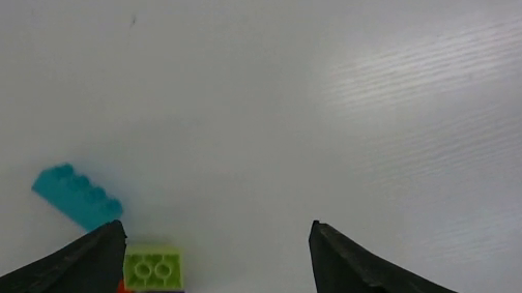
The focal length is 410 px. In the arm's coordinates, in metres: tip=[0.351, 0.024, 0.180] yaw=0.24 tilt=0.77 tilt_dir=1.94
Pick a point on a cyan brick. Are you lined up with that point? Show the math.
Cyan brick: at (78, 197)
Spot straight below the gripper: (250, 181)
Offset right in the picture ≈ -0.126 m
Offset up in the picture ≈ -0.008 m
Picture right, in the arm's axes = (cos(yaw), sin(yaw)) = (cos(0.24), sin(0.24)) = (0.971, 0.238)
Picture up, in the arm's axes = (-sin(yaw), cos(yaw)) = (-0.238, 0.971)
Move = offset right × picture right + offset up × picture up = -0.126 × (0.971, 0.238) + (-0.008) × (-0.238, 0.971) = (-0.120, -0.038) m
Target = tip + move = (0.351, 0.024) + (-0.120, -0.038) = (0.231, -0.014) m
Length of the move = √((-0.120)² + (-0.038)²) = 0.126 m
Lined up (within 0.02 m)? 0.126 ≥ 0.02, so no
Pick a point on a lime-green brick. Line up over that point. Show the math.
Lime-green brick: at (152, 268)
Spot straight below the gripper: (250, 181)
Offset right in the picture ≈ -0.075 m
Offset up in the picture ≈ -0.067 m
Picture right, in the arm's axes = (cos(yaw), sin(yaw)) = (cos(0.24), sin(0.24)) = (0.971, 0.238)
Picture up, in the arm's axes = (-sin(yaw), cos(yaw)) = (-0.238, 0.971)
Move = offset right × picture right + offset up × picture up = -0.075 × (0.971, 0.238) + (-0.067) × (-0.238, 0.971) = (-0.057, -0.083) m
Target = tip + move = (0.351, 0.024) + (-0.057, -0.083) = (0.294, -0.059) m
Length of the move = √((-0.057)² + (-0.083)²) = 0.101 m
Lined up before moving (within 0.02 m)? 0.101 ≥ 0.02, so no
